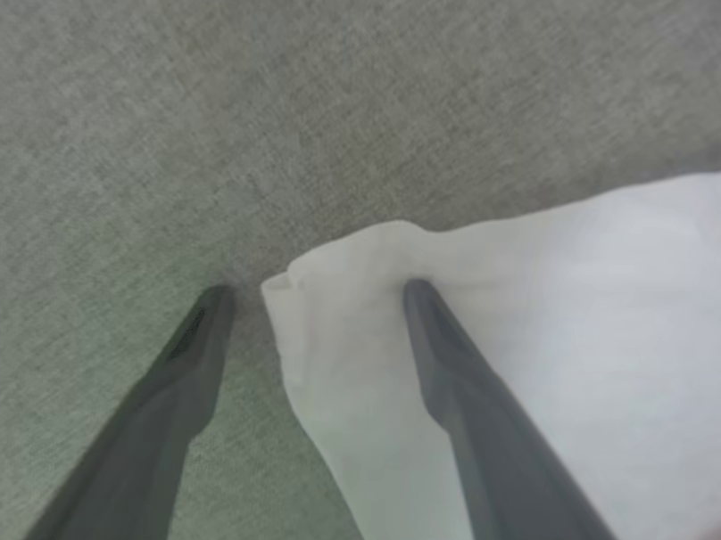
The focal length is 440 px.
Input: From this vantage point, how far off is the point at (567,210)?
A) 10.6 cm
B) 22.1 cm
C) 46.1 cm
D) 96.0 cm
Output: A)
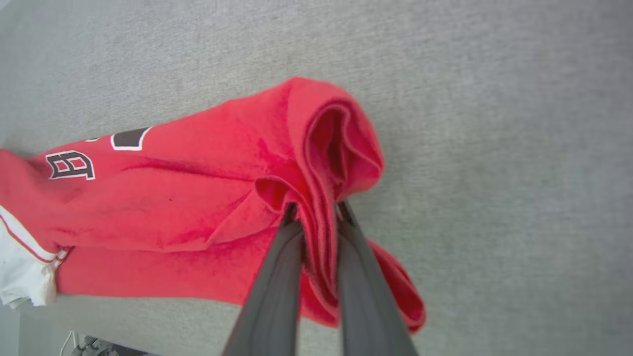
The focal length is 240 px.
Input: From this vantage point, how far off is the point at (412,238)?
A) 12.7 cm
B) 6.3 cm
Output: A)
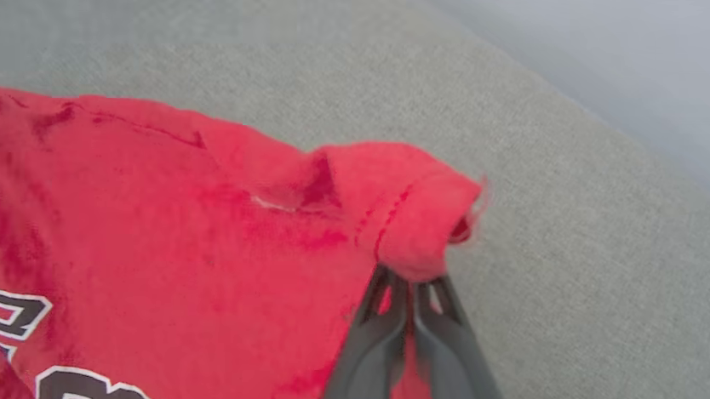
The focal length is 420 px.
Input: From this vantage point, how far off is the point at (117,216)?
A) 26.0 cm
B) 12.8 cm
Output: A)
